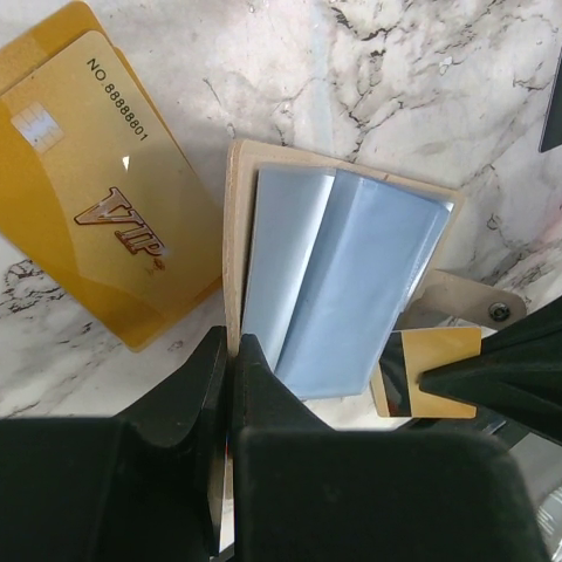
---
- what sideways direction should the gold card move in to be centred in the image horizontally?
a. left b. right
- b. right
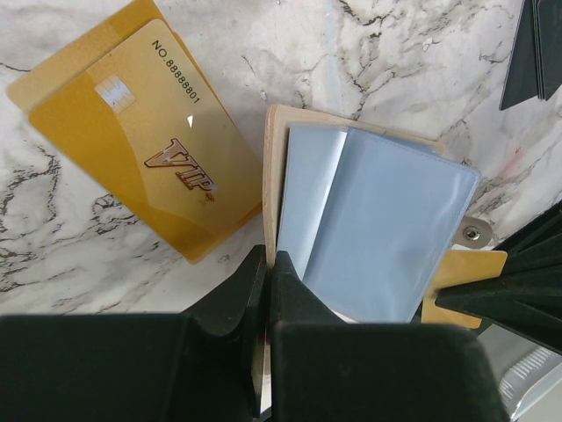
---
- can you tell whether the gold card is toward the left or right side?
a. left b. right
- a. left
